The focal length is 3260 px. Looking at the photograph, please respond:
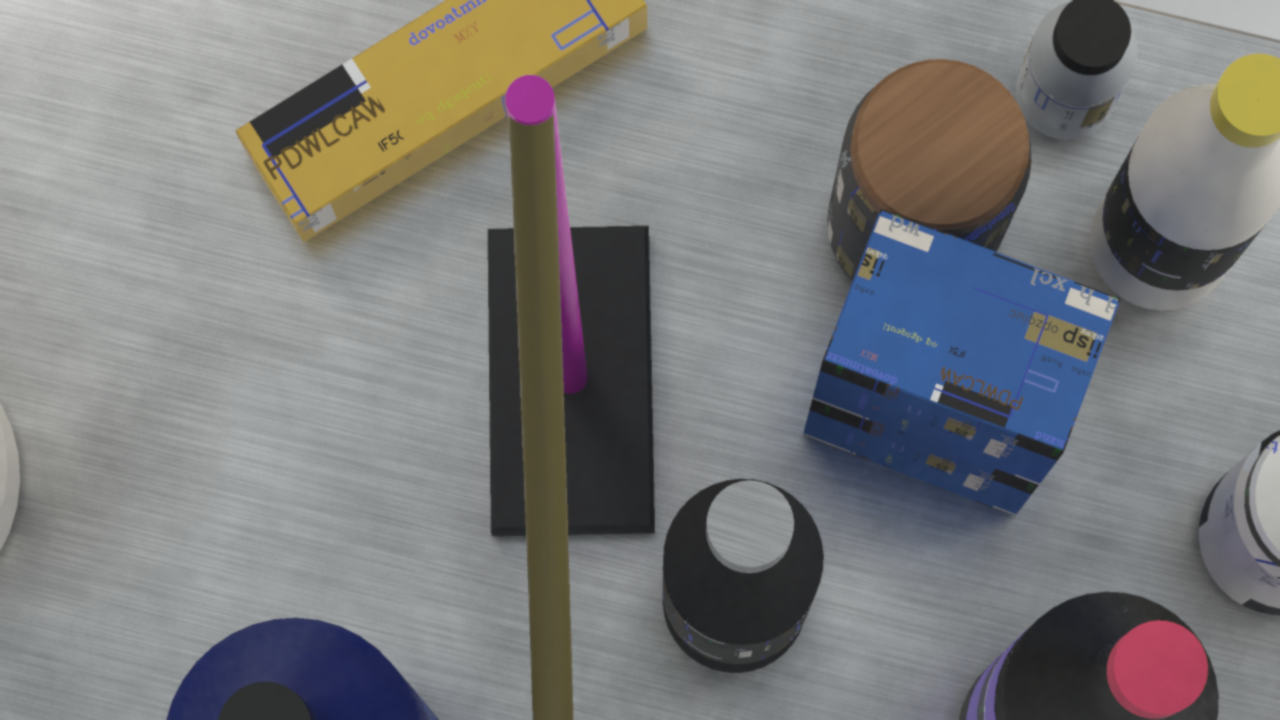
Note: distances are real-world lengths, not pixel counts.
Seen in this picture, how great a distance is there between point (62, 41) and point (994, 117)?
16.30 inches

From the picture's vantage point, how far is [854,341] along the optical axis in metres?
1.199

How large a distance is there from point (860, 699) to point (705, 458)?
119 millimetres

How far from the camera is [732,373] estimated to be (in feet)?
4.481

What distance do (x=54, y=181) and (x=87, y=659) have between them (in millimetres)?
204

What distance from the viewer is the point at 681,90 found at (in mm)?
1389

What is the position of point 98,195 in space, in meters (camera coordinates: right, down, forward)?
(-0.230, -0.070, 1.382)

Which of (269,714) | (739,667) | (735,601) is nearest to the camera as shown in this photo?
(269,714)

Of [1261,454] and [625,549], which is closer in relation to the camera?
[1261,454]

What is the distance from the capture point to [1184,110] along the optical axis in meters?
1.215

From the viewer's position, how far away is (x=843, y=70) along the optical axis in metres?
1.390

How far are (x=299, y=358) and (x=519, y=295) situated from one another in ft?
1.385

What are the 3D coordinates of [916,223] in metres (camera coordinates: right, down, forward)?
(0.103, -0.051, 1.207)

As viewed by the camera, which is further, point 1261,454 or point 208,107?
point 208,107

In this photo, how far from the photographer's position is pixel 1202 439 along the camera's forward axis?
135.9 cm

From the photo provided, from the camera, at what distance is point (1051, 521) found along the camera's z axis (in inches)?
53.28

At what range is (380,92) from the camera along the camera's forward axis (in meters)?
1.354
